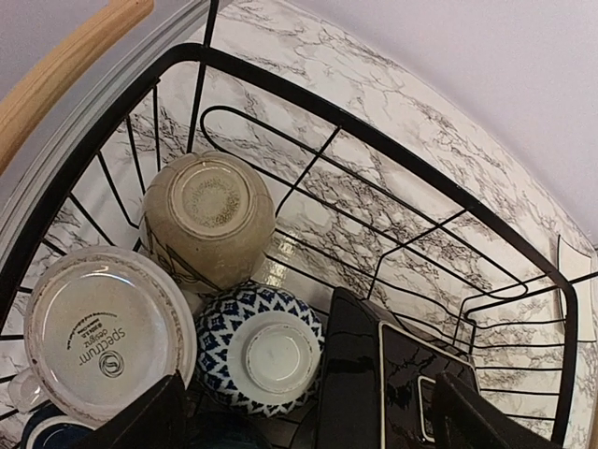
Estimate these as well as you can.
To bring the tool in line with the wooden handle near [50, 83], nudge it left.
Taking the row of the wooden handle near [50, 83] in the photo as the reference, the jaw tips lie below it.
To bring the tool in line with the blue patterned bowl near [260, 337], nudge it left.
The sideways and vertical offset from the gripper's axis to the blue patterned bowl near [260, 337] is 3.1 cm left and 6.1 cm down.
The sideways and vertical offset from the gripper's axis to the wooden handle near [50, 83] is 9.6 cm left and 10.3 cm up.
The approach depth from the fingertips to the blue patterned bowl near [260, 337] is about 9.2 cm.
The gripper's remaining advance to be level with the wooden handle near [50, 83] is 3.5 cm.
